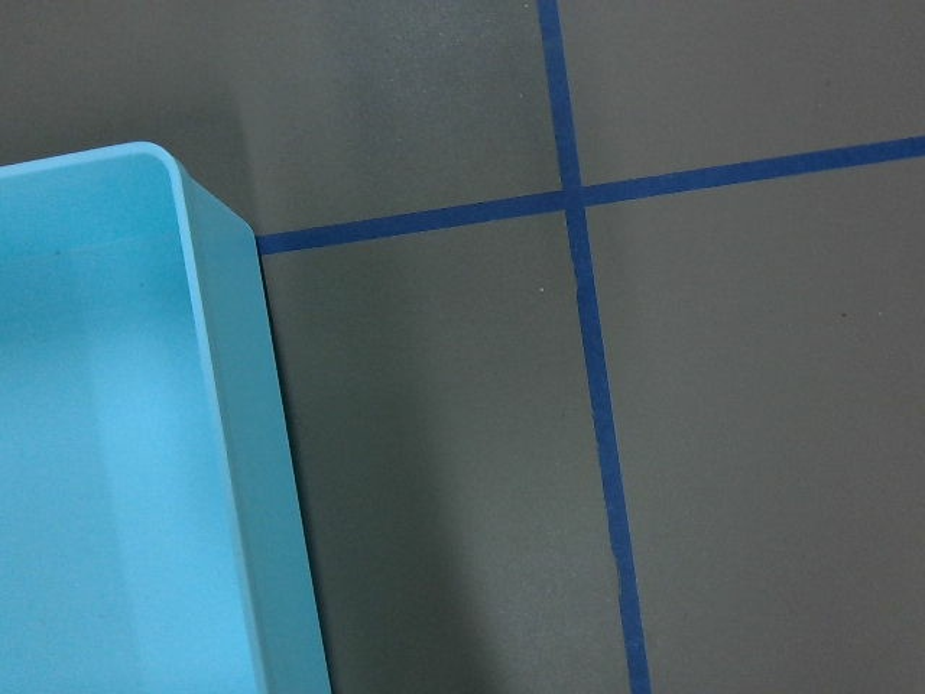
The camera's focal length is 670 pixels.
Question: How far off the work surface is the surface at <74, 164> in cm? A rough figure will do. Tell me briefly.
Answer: It's 11 cm up.

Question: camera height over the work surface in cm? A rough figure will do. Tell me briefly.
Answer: The camera is at 35 cm.

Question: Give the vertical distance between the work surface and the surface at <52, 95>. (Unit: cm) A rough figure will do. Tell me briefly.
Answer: Its height is 0 cm.

